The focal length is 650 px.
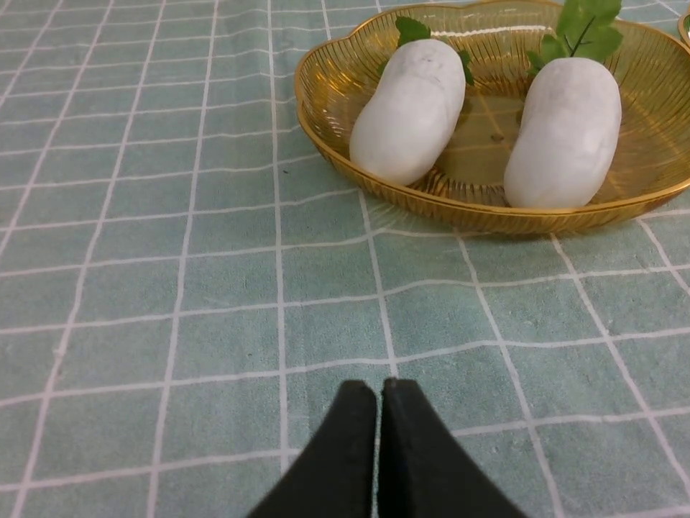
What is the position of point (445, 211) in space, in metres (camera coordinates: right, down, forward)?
(0.047, -0.022, 0.299)

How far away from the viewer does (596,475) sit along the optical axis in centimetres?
23.0

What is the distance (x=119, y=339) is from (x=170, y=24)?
1.162ft

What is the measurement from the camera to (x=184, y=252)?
333 millimetres

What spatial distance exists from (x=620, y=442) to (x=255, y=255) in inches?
7.34

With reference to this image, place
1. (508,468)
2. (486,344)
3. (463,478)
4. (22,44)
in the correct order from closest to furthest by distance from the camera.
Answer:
(463,478) → (508,468) → (486,344) → (22,44)

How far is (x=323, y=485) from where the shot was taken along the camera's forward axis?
80mm

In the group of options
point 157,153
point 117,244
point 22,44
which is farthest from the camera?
point 22,44

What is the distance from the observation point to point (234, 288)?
31.1 cm

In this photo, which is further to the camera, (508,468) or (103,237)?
(103,237)

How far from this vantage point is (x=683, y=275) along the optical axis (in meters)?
0.304

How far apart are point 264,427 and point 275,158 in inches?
7.52

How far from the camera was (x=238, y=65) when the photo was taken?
49.3 centimetres

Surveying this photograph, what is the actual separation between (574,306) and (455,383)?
0.072 metres

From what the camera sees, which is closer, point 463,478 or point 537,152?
point 463,478

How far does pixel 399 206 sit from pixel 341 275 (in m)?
0.057

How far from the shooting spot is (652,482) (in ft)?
0.744

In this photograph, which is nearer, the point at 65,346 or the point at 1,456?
the point at 1,456

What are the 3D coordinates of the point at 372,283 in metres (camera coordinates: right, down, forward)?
(0.013, 0.012, 0.309)

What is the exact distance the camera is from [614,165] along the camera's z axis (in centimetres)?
37.1

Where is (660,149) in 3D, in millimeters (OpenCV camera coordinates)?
(185, -64, 377)

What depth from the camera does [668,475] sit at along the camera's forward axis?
0.228 m

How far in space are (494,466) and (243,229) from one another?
0.180 metres
